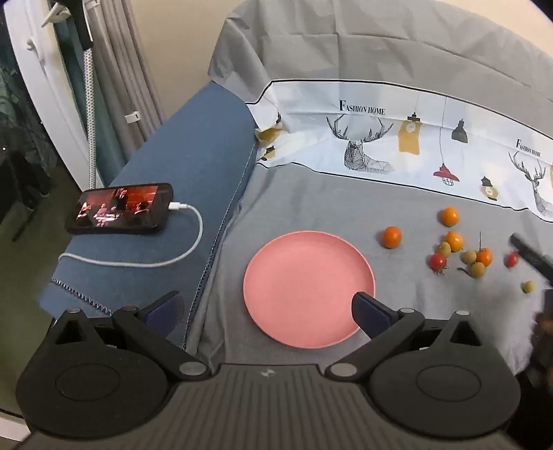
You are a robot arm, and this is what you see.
1. Of point (396, 350) and point (170, 300), which sits deeper in the scene?
point (170, 300)
2. For this photo, is point (222, 232) or point (444, 380) closer to the camera?
point (444, 380)
3. From the camera, how far is point (68, 111), in cm?
65.4 cm
